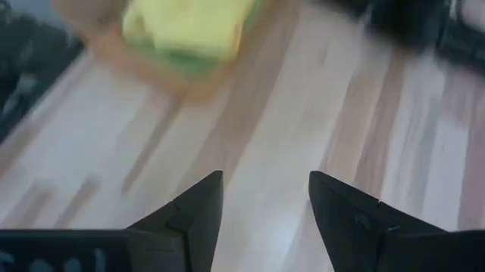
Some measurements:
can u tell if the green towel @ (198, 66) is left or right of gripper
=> left
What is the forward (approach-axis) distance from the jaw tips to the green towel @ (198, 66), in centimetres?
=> 15.1
